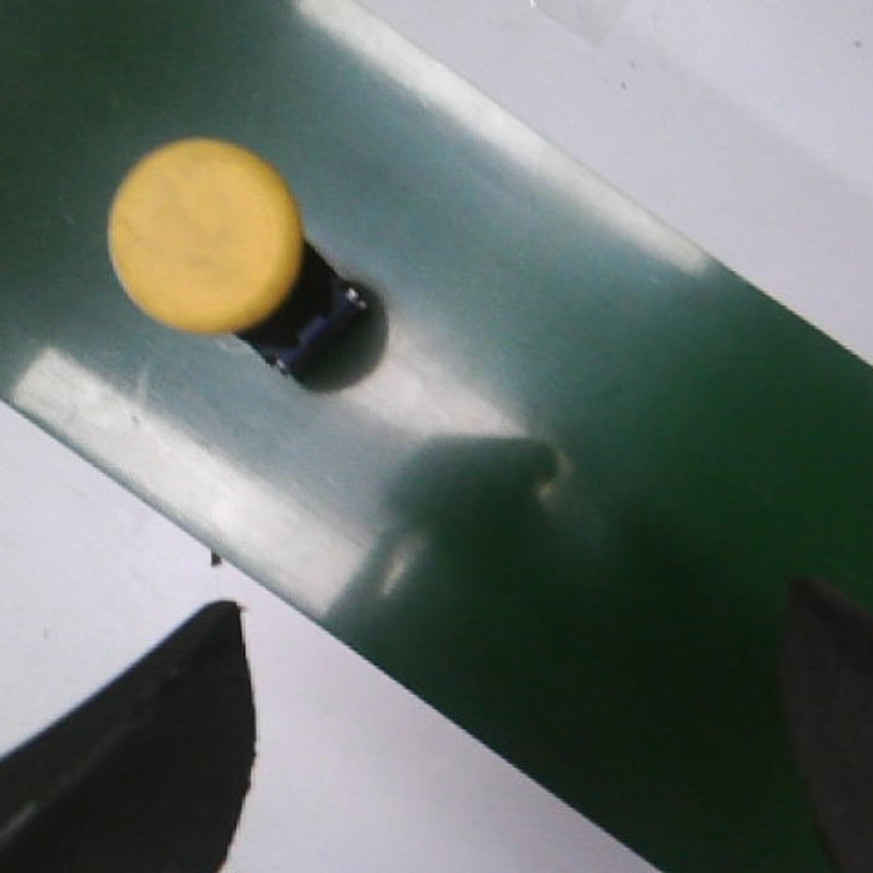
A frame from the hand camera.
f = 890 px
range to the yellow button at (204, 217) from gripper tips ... 11.3cm
